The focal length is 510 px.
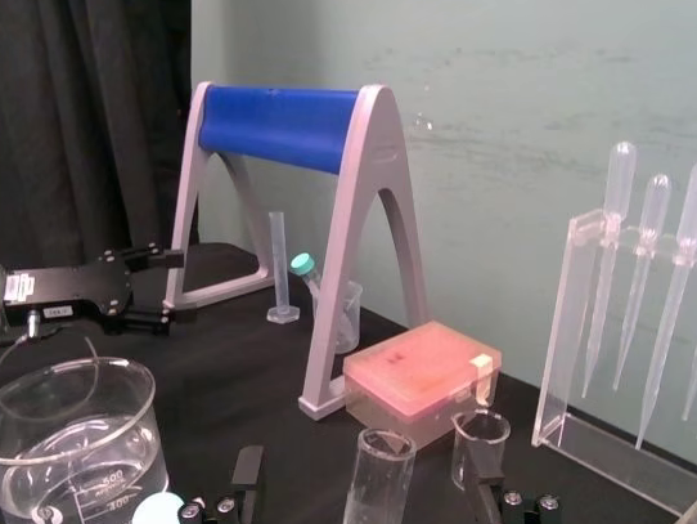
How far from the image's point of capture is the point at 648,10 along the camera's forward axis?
57.7 centimetres

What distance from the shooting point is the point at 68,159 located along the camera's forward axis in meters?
0.994

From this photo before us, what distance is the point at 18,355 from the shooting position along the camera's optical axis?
21.62 inches

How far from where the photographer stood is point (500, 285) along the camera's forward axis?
809mm

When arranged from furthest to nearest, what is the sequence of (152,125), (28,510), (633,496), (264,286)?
(152,125) > (264,286) > (633,496) > (28,510)

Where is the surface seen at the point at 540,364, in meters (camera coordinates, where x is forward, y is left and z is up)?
(0.785, -0.298, -0.160)

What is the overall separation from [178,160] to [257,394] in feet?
2.092

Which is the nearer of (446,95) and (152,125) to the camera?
(446,95)

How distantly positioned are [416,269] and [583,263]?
162 mm

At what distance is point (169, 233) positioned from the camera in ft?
3.225

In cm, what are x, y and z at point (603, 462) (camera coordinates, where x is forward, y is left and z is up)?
(38.8, -19.7, -15.5)

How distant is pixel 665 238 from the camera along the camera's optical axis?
0.334m

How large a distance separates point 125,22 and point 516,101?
0.659 metres

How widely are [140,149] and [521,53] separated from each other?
2.150 feet

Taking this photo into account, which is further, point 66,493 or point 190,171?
point 190,171

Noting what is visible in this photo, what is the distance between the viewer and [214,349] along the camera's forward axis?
0.561m

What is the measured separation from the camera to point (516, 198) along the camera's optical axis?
2.479 ft

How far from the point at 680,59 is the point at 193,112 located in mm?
548

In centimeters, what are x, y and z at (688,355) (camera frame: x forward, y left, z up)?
(60.2, -40.3, -11.2)

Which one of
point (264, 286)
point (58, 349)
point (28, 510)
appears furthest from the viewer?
point (264, 286)

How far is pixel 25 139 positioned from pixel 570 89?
3.372ft

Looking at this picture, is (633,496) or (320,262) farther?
(320,262)

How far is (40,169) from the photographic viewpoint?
1.052m
